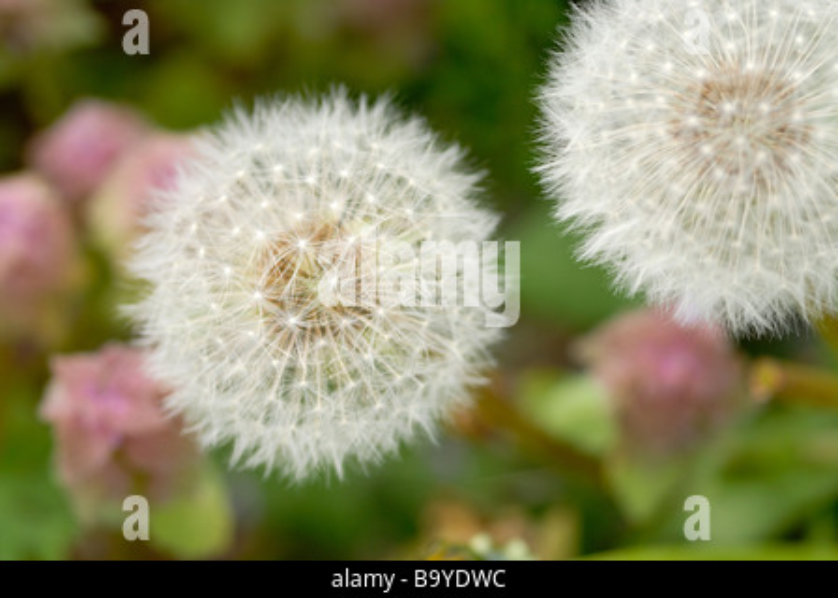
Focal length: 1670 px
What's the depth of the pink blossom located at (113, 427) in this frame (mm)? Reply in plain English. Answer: It's 211 millimetres away.
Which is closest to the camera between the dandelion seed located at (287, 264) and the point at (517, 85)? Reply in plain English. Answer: The dandelion seed located at (287, 264), by the look of it.
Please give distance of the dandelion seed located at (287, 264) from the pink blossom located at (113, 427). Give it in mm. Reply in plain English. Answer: About 37 millimetres.
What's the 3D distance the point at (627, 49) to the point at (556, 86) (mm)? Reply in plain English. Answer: The distance is about 10 millimetres.
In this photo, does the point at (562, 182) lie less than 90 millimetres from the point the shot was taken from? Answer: No
